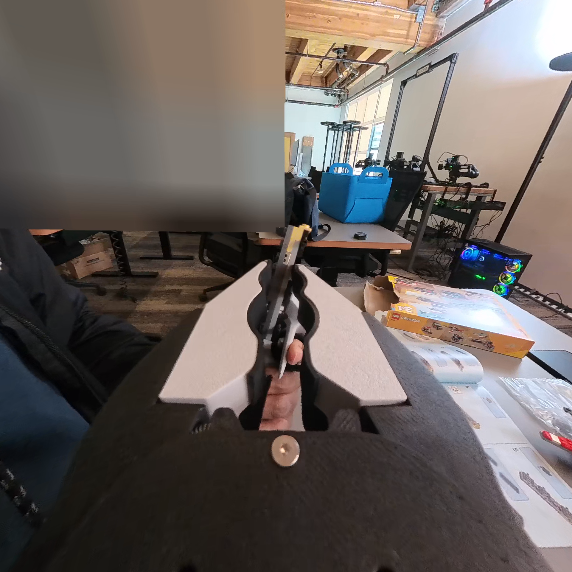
Prompt: Report the depth value at the open instruction booklet at (x=445, y=363).
[a] 40.2 centimeters
[b] 20.6 centimeters
Response: [a] 40.2 centimeters

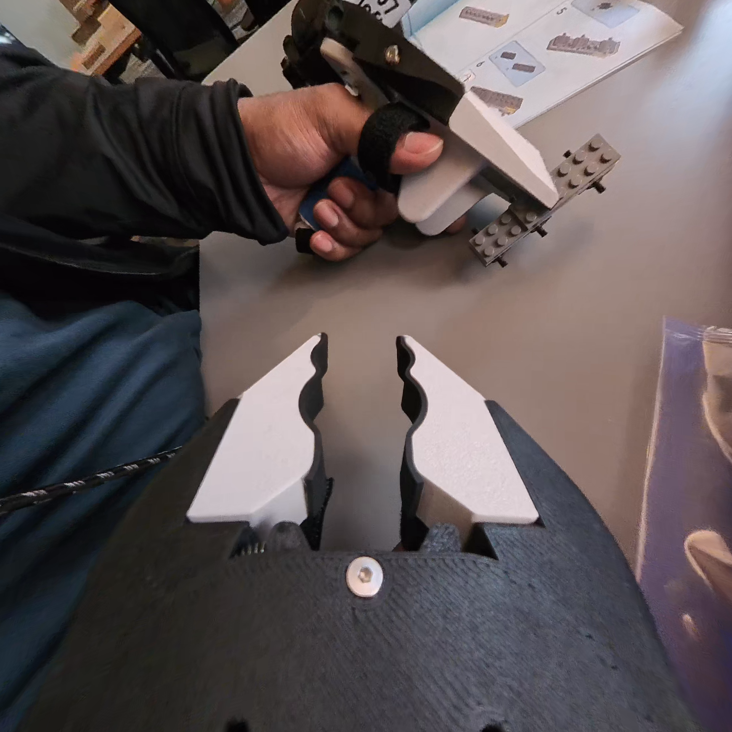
Prompt: Report the depth value at the open instruction booklet at (x=554, y=51).
[a] 47.5 centimeters
[b] 215.1 centimeters
[c] 22.3 centimeters
[d] 101.1 centimeters
Response: [c] 22.3 centimeters

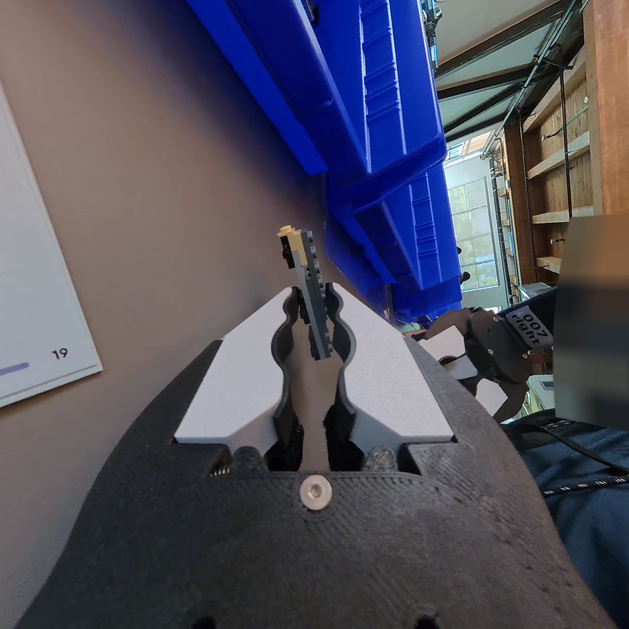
Prompt: Report the depth value at the brown table at (x=153, y=170).
[a] 10.2 centimeters
[b] 5.8 centimeters
Response: [a] 10.2 centimeters

